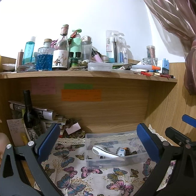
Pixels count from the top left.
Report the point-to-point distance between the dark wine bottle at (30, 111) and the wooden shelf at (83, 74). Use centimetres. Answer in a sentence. distance from the dark wine bottle at (30, 111) to the wooden shelf at (83, 74) is roughly 23.1cm
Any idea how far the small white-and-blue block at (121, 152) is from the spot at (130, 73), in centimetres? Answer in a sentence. The distance separating the small white-and-blue block at (121, 152) and the spot at (130, 73) is roughly 29.8cm.
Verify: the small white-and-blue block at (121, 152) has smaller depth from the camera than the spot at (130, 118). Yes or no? Yes.
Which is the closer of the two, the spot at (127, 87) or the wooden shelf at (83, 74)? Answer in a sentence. Between the spot at (127, 87) and the wooden shelf at (83, 74), the one more in the foreground is the wooden shelf at (83, 74).
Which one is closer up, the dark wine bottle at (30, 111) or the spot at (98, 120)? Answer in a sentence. Of the dark wine bottle at (30, 111) and the spot at (98, 120), the camera is closer to the dark wine bottle at (30, 111).
